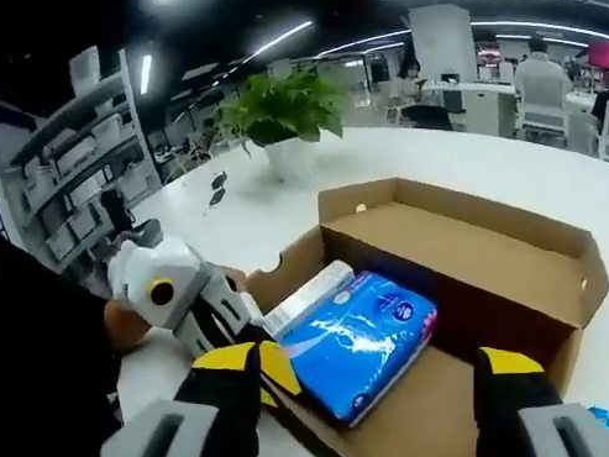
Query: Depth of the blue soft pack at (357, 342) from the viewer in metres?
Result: 0.195 m
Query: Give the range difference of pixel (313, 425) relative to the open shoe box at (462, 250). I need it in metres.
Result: -0.077 m
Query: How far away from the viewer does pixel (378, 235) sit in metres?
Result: 0.264 m
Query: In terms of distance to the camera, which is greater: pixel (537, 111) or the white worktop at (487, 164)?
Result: pixel (537, 111)
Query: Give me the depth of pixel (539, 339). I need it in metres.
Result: 0.120 m
